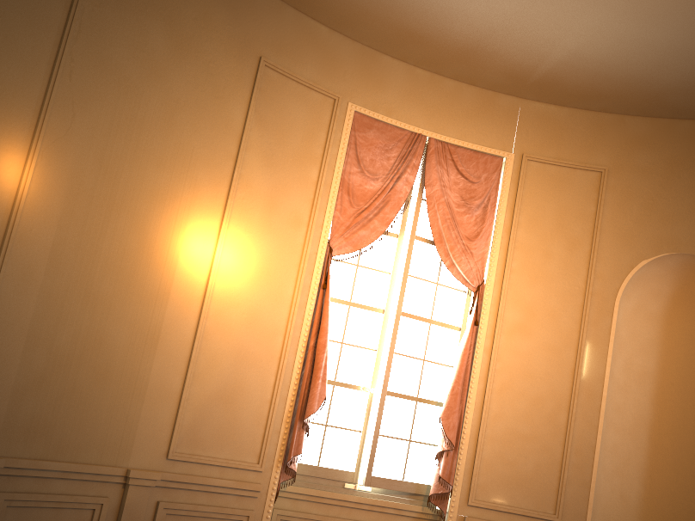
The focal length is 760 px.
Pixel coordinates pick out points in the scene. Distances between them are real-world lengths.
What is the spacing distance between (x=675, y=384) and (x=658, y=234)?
1.22 meters

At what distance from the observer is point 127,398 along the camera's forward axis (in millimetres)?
4726

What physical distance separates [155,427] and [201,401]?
1.14ft

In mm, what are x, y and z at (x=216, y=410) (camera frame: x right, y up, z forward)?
(-872, -1002, 5120)

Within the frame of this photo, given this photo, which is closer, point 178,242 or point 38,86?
point 38,86

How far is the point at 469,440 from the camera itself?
568 cm

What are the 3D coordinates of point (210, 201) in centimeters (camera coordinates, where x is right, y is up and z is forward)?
(-91, 39, 518)

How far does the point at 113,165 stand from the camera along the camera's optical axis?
466cm

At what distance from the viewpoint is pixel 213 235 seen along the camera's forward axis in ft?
17.0

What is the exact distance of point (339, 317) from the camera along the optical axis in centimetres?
587

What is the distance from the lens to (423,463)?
5.82 meters

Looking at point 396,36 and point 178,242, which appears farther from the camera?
point 396,36

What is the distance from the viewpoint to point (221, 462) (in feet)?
16.7

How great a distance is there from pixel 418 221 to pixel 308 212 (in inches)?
37.6

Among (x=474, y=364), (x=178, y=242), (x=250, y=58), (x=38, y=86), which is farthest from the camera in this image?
(x=474, y=364)

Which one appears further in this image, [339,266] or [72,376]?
[339,266]

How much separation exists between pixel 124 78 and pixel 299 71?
1416 millimetres

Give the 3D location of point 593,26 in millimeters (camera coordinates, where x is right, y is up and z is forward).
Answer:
(1650, 1575, 5090)

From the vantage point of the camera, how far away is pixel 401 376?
5.83 m

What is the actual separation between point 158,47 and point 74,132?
2.81 ft

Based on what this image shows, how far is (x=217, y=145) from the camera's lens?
17.2 feet

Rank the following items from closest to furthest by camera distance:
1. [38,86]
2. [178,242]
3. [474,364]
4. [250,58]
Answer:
[38,86]
[178,242]
[250,58]
[474,364]

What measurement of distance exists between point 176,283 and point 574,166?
328 centimetres
